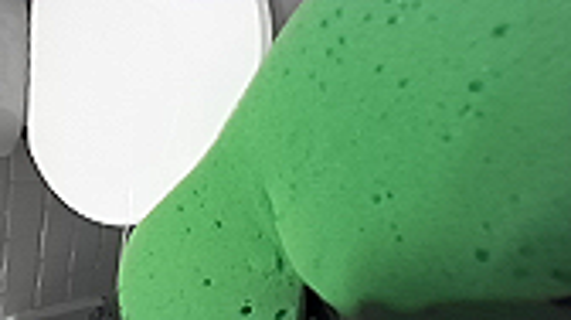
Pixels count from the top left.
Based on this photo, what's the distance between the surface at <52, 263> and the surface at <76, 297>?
15.2 centimetres
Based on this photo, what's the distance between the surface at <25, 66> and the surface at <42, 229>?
49.2 centimetres
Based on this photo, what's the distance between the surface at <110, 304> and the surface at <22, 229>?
39.6 centimetres
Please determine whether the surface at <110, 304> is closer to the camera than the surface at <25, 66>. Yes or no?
no
